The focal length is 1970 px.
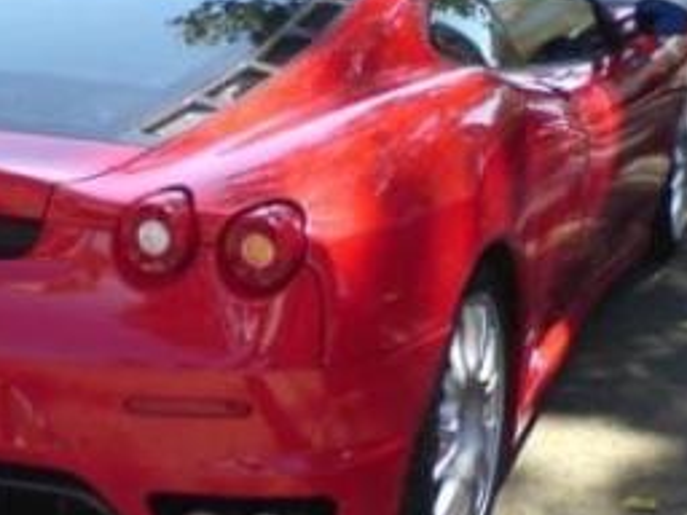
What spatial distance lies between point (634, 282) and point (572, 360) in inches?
34.1

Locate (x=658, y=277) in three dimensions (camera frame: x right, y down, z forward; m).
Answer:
(1.03, 0.07, 6.64)

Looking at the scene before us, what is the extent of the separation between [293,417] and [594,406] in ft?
6.90

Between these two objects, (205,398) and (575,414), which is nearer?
(205,398)

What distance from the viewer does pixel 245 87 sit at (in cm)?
393

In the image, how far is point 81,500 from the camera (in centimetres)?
345

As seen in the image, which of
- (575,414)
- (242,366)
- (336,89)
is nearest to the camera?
(242,366)

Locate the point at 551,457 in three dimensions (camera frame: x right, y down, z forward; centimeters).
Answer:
(52, 50, 503)

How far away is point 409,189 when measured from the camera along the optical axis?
12.4 ft

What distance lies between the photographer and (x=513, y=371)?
4408 millimetres

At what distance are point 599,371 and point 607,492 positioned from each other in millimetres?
910

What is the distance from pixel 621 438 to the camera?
5162mm

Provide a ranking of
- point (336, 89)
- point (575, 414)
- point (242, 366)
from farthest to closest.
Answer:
point (575, 414) → point (336, 89) → point (242, 366)

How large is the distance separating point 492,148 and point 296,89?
51 cm

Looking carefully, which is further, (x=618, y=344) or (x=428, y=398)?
(x=618, y=344)

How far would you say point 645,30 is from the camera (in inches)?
231

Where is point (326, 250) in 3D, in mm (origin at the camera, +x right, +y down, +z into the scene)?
(-31, -12, 3483)

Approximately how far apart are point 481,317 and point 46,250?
112cm

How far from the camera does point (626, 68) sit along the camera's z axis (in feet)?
18.5

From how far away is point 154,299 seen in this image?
134 inches

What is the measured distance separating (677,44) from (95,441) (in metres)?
3.46

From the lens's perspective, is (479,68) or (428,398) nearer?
(428,398)

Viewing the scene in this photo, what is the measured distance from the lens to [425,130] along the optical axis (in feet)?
13.1
